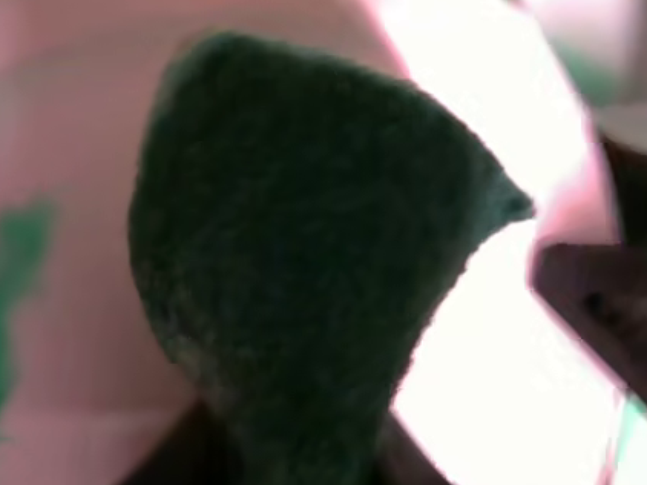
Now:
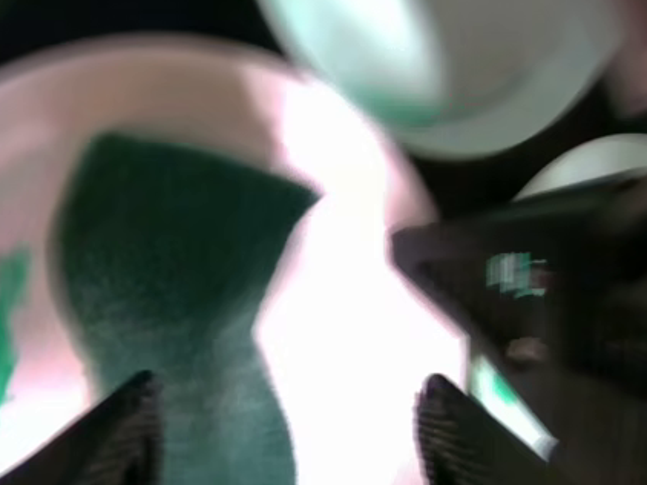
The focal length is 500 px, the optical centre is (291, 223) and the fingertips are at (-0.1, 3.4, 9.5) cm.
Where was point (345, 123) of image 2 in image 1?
[541, 85]
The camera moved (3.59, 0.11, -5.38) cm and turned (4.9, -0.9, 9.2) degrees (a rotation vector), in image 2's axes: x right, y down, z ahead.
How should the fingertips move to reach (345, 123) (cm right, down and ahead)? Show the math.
Match in image 1: (541, 85)
Lens distortion: small
Corrected for the turn = (541, 85) rotated by (-4.9, 0.9, -9.2) degrees = (523, 91)
Disparity in x = 523 - 345 = 178 px
Pixels from centre = 523 - 291 = 232 px
Depth = (focal length * move right - pixels from centre * move ahead) / disparity = (500 * 3.59 - 232 * (-5.38)) / 178 = (1795 - (-1248.16)) / 178 = 3043.16 / 178 = 17.1 cm
Right of the camera = (x - centre x) * depth / focal length = (345 - 291) * 17.1 / 500 = 1.8 cm
Down from the camera = (y - centre y) * depth / focal length = (123 - 223) * 17.1 / 500 = -3.4 cm
From the fingertips = (right, down, depth) - fingertips = (1.8, -3.4, 17.1) - (-0.1, 3.4, 9.5) = (1.9, -6.8, 7.6) cm
If I closed now, would that point be between the fingertips? no
